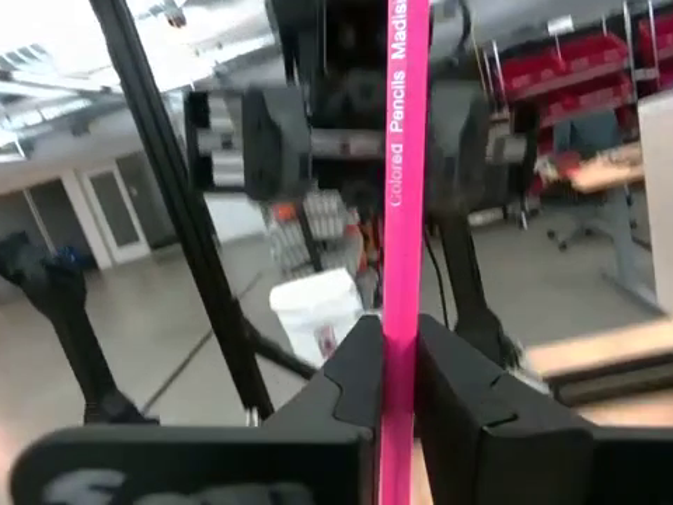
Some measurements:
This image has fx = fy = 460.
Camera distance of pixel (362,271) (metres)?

3.42 m.

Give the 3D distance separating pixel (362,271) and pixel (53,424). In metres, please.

2.25 m.

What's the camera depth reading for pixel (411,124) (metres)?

0.08 m.

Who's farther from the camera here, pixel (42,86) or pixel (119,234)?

Pixel (119,234).

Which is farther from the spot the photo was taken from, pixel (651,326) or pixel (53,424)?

Pixel (53,424).

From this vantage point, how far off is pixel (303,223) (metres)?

2.67 m.

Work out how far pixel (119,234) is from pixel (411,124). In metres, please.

5.73 m.

